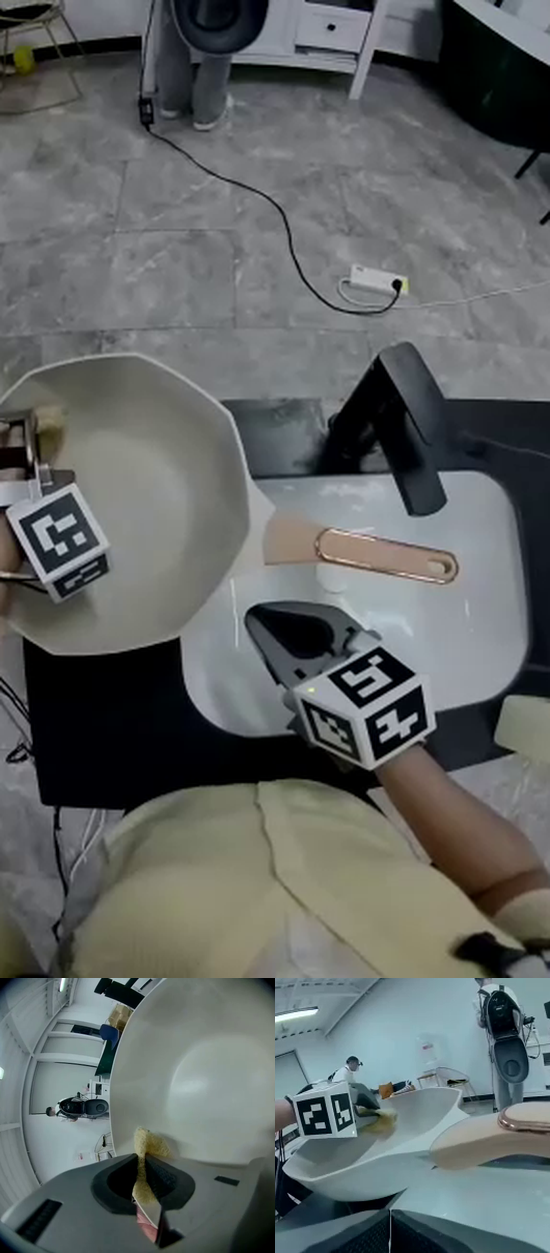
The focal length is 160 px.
Question: Could you estimate how far the sponge at (x=381, y=1119) is from the camera in inches?
Answer: 14.8 inches.

Question: Estimate how far from the lens the surface at (x=417, y=1047) is. I need it in inches.
Answer: 112.9 inches.

Question: Distance of the pan at (x=394, y=1141) from the lens in inches?
Answer: 14.9 inches.

Question: What's nearer the camera in this picture, the surface at (x=388, y=1070) or the surface at (x=408, y=1134)?
Answer: The surface at (x=408, y=1134).

